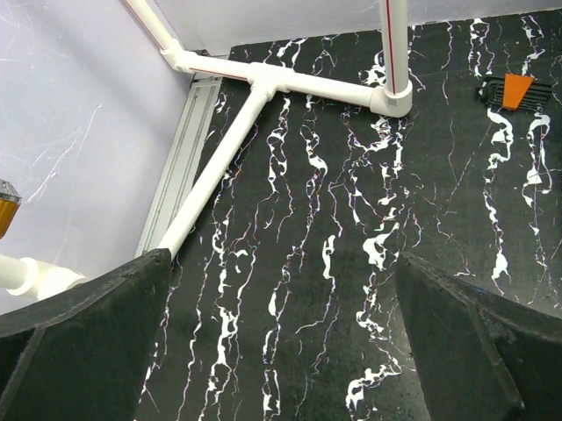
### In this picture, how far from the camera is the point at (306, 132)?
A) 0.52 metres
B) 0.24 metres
A

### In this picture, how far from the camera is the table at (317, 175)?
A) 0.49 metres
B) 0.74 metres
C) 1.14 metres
A

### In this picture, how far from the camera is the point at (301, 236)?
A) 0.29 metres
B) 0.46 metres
B

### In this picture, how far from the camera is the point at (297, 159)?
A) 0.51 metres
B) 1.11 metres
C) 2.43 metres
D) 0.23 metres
A

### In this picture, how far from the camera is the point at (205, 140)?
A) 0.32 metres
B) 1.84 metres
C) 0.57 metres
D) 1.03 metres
C

